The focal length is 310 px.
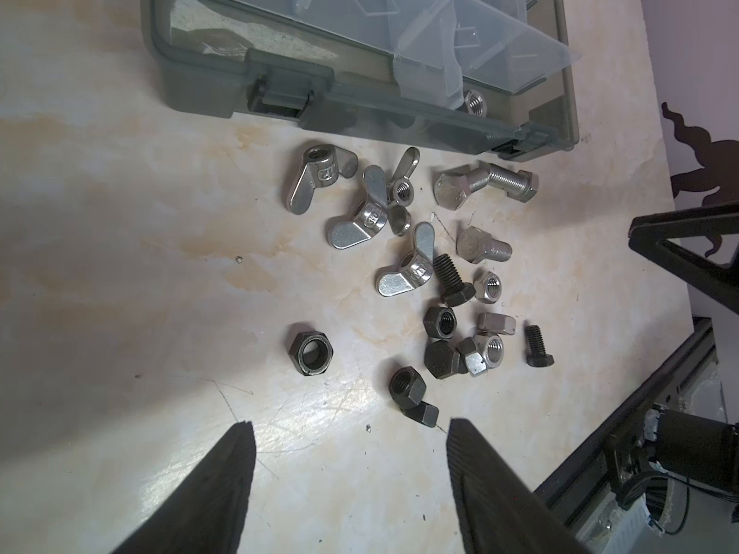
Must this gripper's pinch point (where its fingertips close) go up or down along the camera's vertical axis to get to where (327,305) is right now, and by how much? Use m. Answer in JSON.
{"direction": "up", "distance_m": 0.032}

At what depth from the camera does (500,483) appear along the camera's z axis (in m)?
0.07

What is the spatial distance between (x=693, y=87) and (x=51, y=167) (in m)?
0.82

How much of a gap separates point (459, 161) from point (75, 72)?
0.775 ft

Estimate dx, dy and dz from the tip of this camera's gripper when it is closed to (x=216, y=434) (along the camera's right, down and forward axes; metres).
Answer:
(-0.067, 0.023, 0.049)

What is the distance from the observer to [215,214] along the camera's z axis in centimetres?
14.8

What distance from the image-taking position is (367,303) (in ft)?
0.65

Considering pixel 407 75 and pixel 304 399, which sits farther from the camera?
pixel 407 75

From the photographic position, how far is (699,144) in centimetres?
55.5

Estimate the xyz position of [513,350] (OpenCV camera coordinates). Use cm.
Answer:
(12.2, 5.9, 27.9)

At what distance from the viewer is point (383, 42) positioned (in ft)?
0.66

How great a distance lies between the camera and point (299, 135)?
175 mm

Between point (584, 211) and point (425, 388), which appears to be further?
point (584, 211)

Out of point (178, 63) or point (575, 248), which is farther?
point (575, 248)

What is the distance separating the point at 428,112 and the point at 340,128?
5.0 cm

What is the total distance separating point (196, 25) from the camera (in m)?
0.14

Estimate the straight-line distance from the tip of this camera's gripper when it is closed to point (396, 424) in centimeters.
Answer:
12.1

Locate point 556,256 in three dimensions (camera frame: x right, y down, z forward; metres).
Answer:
(0.187, -0.020, 0.327)

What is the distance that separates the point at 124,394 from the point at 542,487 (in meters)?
0.33

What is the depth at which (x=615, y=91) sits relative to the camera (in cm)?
43.7

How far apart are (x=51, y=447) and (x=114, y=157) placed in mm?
113

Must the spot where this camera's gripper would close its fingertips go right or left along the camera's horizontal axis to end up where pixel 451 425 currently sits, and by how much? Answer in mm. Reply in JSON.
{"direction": "right", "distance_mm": 33}

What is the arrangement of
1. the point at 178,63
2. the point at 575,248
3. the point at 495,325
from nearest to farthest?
the point at 178,63 → the point at 495,325 → the point at 575,248

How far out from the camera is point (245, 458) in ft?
0.29

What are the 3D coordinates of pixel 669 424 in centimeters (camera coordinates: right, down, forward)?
(33.1, 15.4, 37.6)

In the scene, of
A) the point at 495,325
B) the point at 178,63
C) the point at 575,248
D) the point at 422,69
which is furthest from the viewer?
the point at 575,248

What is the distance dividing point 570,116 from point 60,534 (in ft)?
1.26
